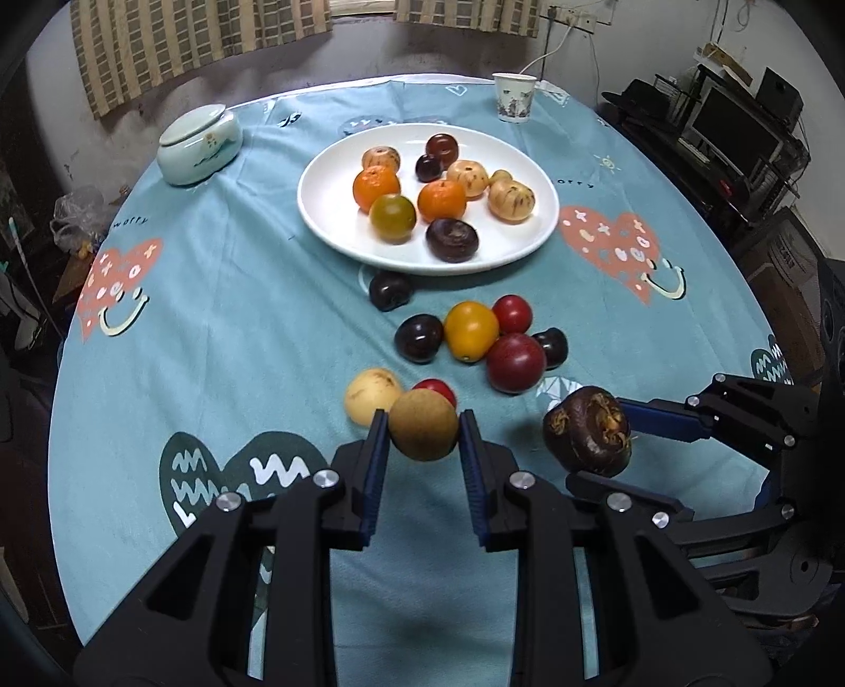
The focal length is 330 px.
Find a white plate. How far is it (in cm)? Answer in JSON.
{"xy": [330, 211], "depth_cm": 28.4}
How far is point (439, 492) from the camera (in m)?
0.184
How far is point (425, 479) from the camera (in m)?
0.188
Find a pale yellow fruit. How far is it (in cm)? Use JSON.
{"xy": [376, 387], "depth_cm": 18.4}
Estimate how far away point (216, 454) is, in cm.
17.8
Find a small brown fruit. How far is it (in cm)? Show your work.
Pixel: (421, 420)
Edges: (388, 424), (458, 424)
Apparent size = 458 − 388 = 70 px
Physical size ≈ 2.5 cm
Distance = focal length × physical size / apparent size = 330 × 2.5 / 70 = 11.8 cm
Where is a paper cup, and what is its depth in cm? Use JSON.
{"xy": [515, 89], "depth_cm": 38.6}
